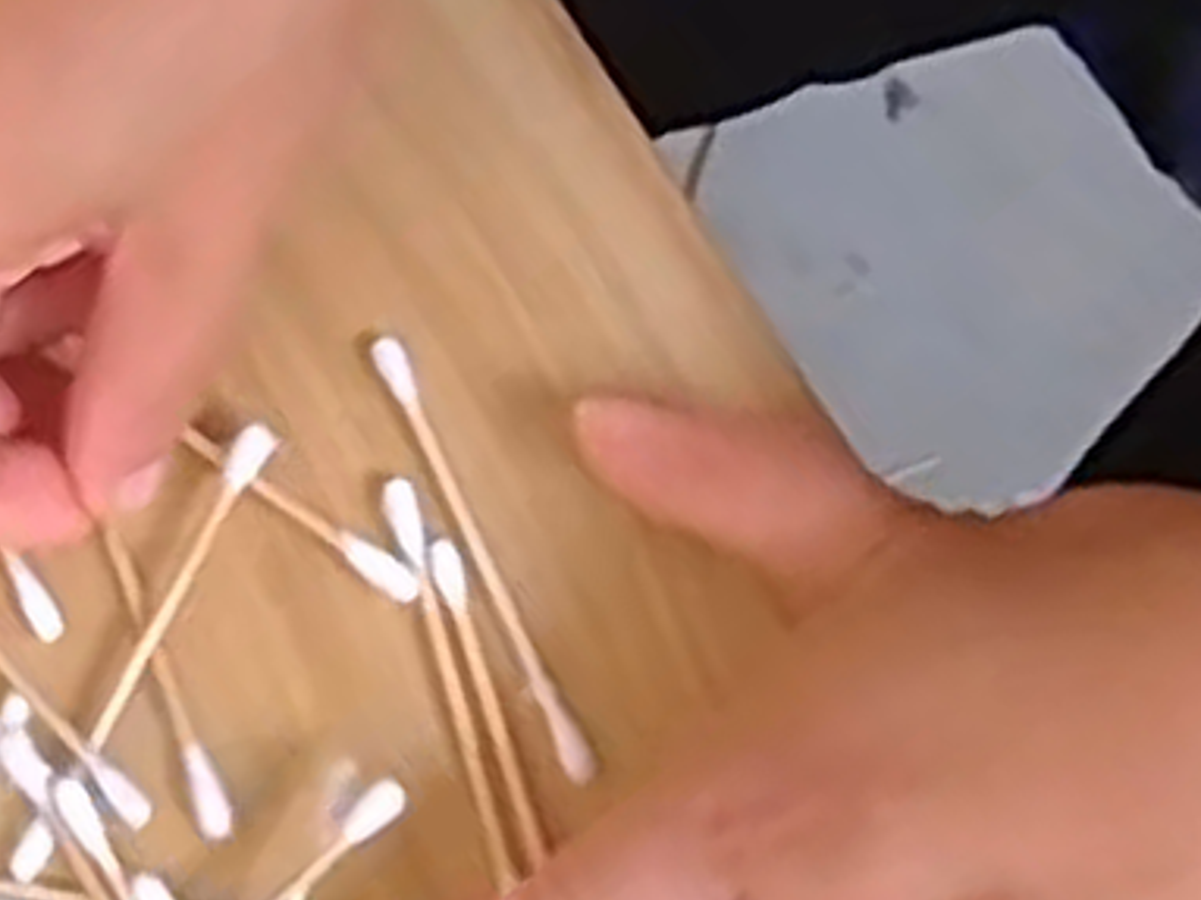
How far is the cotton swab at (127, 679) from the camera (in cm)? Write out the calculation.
Edges: (264, 425), (18, 877)
True size ≈ 7.5 cm
Size in pixels = √((264 − 18)² + (877 − 425)²) = 515 px
Focal length ≈ 2170 px
Depth = focal length × true size ÷ size in pixels = 2170 × 7.5 ÷ 515 = 31.6 cm
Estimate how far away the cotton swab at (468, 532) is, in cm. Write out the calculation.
Edges: (378, 336), (588, 781)
True size ≈ 7.3 cm
Size in pixels = √((588 − 378)² + (781 − 336)²) = 492 px
Depth = focal length × true size ÷ size in pixels = 2170 × 7.3 ÷ 492 = 32.2 cm
